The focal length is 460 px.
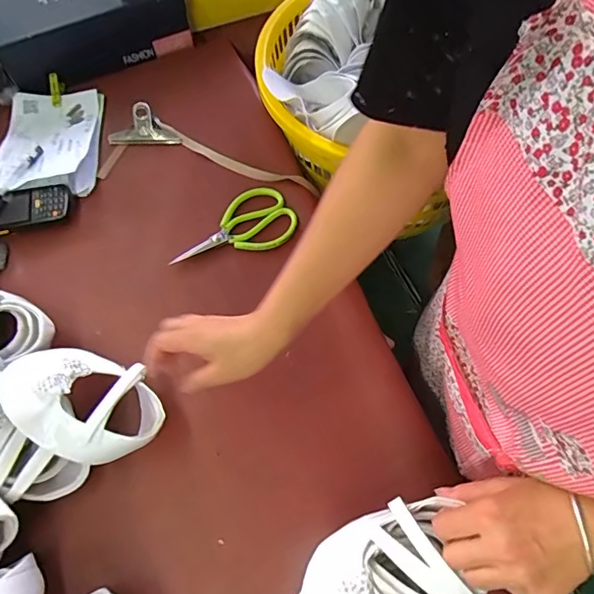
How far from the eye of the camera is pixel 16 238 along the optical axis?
0.680m

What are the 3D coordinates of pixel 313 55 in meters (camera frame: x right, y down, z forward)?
(0.028, -0.411, 0.772)

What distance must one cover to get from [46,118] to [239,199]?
378 millimetres

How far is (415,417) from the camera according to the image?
0.595 metres

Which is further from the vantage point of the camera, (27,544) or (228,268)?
(228,268)

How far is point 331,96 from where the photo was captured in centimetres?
74.5

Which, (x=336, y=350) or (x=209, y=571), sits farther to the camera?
(x=336, y=350)

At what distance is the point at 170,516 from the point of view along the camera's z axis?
53.3 cm

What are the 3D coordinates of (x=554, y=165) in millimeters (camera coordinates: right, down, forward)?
(120, -61, 214)

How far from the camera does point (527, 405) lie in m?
0.330

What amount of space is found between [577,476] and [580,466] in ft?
0.037

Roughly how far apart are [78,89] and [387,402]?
2.401 feet

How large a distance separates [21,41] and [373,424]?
790 millimetres

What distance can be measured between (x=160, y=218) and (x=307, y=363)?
31.8cm

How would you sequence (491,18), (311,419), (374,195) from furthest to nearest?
(311,419) → (374,195) → (491,18)

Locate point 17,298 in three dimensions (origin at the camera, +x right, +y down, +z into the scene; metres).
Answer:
(-0.358, 0.002, 0.585)

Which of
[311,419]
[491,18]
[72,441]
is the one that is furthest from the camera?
[311,419]

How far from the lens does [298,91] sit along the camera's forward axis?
750 millimetres

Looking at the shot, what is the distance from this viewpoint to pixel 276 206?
0.691m

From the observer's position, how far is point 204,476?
0.550 metres

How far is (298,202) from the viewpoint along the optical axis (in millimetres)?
696

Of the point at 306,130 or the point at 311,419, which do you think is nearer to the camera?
the point at 311,419

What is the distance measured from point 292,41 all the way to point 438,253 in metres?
0.547
